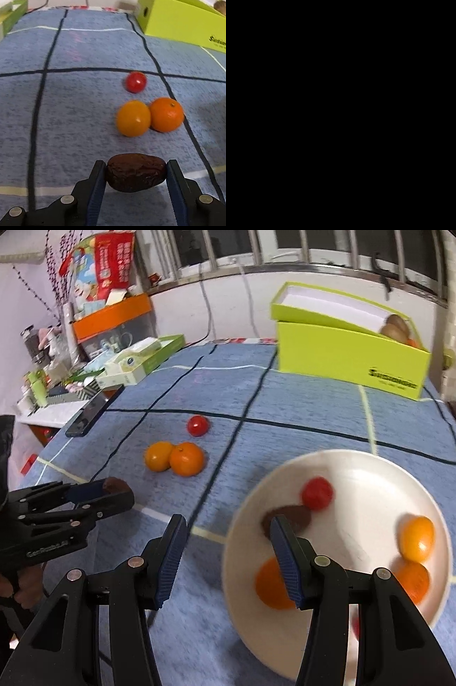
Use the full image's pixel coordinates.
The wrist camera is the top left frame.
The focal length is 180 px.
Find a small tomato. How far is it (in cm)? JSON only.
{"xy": [136, 82], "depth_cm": 20.7}
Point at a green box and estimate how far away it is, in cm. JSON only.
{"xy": [191, 22], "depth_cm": 34.6}
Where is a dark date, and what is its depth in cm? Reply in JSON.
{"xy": [135, 176], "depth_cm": 10.6}
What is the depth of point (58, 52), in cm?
24.2
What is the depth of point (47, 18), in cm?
33.4
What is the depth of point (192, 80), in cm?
27.1
